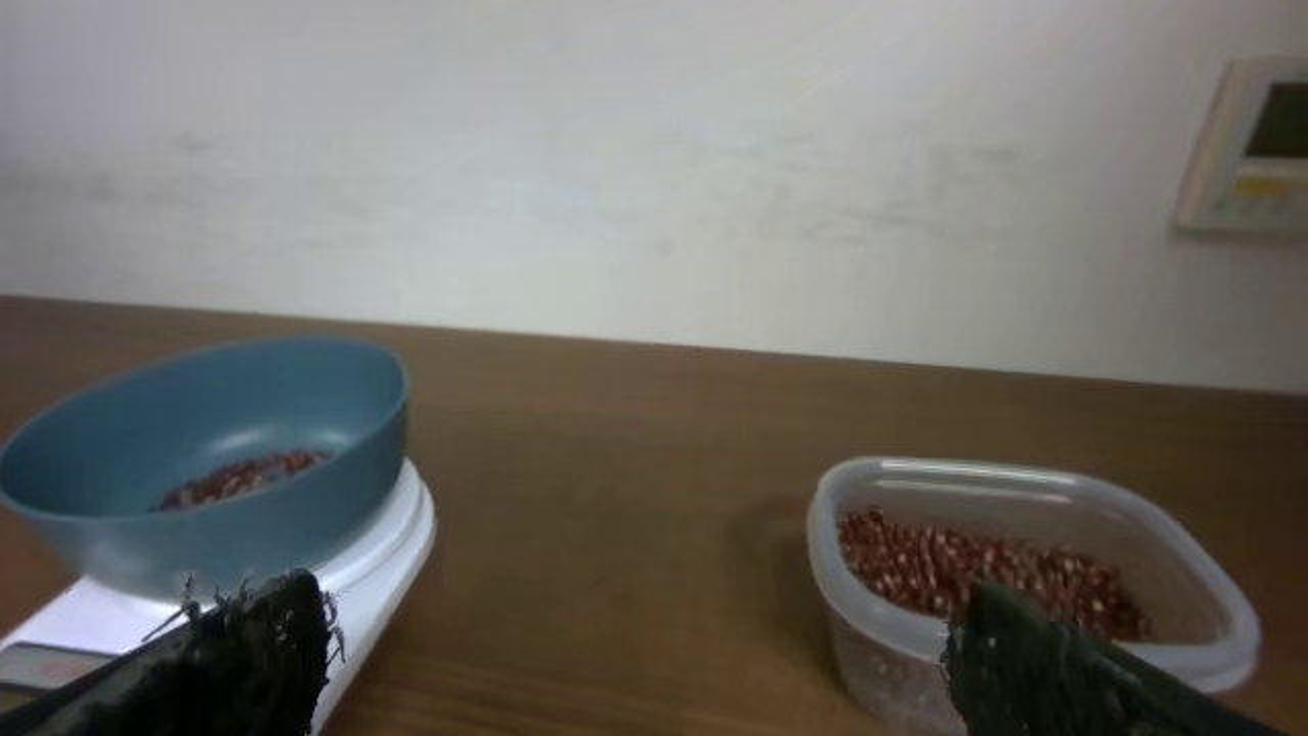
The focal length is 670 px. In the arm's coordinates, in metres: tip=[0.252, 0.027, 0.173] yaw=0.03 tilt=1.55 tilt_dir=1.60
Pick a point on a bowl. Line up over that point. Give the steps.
Bowl: pixel (205, 418)
Where the gripper would land: below the picture
Offset right in the picture ~ -0.252 m
Offset up in the picture ~ 0.252 m
Picture right, in the arm's axes = (cos(yaw), sin(yaw)) = (cos(0.03), sin(0.03)) = (1.000, 0.030)
Picture up, in the arm's axes = (-sin(yaw), cos(yaw)) = (-0.030, 1.000)
Move = offset right * picture right + offset up * picture up = -0.252 * (1.000, 0.030) + 0.252 * (-0.030, 1.000) = (-0.260, 0.244) m
Goal = tip + move = (0.252, 0.027) + (-0.260, 0.244) = (-0.008, 0.271) m
Distance to move = sqrt((-0.260)**2 + 0.244**2) = 0.357 m
Already lined up (within 0.02 m)? 0.357 >= 0.02, so no
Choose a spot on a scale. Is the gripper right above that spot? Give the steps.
Scale: pixel (379, 563)
Where the gripper would land: below the picture
Offset right in the picture ~ -0.134 m
Offset up in the picture ~ 0.183 m
Picture right, in the arm's axes = (cos(yaw), sin(yaw)) = (cos(0.03), sin(0.03)) = (1.000, 0.030)
Picture up, in the arm's axes = (-sin(yaw), cos(yaw)) = (-0.030, 1.000)
Move = offset right * picture right + offset up * picture up = -0.134 * (1.000, 0.030) + 0.183 * (-0.030, 1.000) = (-0.139, 0.179) m
Goal = tip + move = (0.252, 0.027) + (-0.139, 0.179) = (0.113, 0.206) m
Distance to move = sqrt((-0.139)**2 + 0.179**2) = 0.227 m
Lined up (within 0.02 m)? 0.227 >= 0.02, so no
